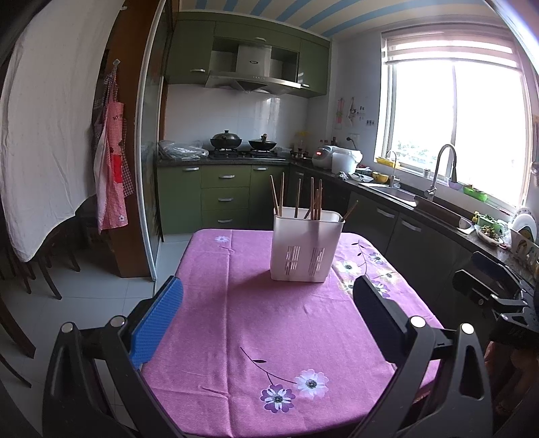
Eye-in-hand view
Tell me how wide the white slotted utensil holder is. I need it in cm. Just about 13.8 cm.
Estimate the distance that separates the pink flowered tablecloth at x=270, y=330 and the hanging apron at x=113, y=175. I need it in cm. I'd say 119.1 cm.
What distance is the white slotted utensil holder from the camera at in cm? It's about 42.5 cm away.
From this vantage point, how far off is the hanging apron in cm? Somewhere near 94.5 cm.
